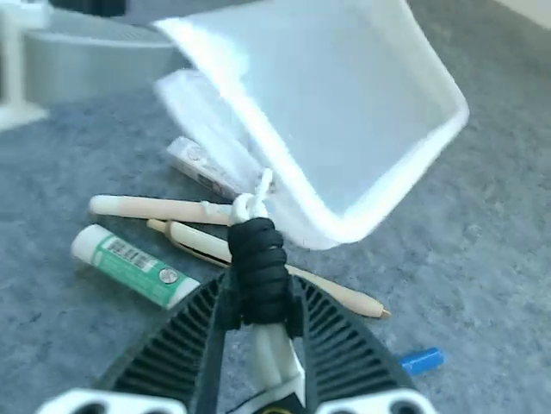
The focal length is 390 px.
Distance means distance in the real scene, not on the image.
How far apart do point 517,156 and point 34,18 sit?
307 millimetres

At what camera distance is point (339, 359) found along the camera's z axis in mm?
85

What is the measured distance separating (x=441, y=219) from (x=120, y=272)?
197 millimetres

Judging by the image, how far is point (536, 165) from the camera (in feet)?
0.958

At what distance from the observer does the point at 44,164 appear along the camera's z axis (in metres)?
0.238

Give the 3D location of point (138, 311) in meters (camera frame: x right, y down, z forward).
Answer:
(-0.076, 0.054, 0.202)

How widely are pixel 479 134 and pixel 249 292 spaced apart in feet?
0.846

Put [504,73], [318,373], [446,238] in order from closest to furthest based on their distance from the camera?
[318,373], [446,238], [504,73]

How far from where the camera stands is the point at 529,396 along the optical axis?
20.9cm

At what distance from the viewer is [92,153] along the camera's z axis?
24.6 centimetres

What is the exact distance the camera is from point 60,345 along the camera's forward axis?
19.0 centimetres

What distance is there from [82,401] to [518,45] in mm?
432

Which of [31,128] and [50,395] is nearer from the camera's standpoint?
[50,395]

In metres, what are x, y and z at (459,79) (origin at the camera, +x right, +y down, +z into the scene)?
(0.146, -0.107, 0.328)

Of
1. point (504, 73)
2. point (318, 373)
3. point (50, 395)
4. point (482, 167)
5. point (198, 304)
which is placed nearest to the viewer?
point (318, 373)

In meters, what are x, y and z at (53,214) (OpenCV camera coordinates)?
(-0.132, 0.004, 0.223)

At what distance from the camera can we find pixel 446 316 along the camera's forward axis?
223mm

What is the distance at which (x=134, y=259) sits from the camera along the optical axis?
7.81 inches

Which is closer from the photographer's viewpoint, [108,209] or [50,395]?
[50,395]

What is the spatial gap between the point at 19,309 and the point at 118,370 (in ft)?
0.504

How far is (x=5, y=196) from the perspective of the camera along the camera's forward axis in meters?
0.224

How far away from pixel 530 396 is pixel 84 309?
24.1 cm
